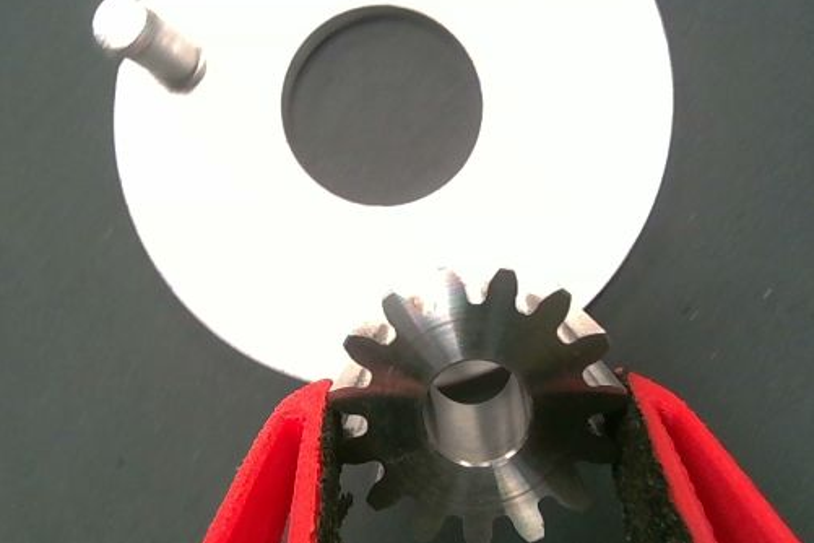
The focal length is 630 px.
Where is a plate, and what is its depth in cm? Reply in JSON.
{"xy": [220, 260], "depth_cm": 15.0}
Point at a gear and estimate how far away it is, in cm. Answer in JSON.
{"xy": [476, 403], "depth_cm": 9.9}
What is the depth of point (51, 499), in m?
0.16
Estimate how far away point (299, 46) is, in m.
0.15
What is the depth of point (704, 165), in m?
0.15
